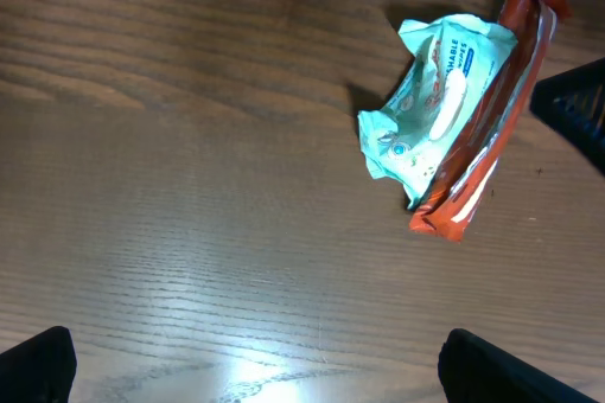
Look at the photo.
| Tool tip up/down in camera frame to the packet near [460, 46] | up |
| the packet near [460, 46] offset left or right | 12.3 cm to the right |
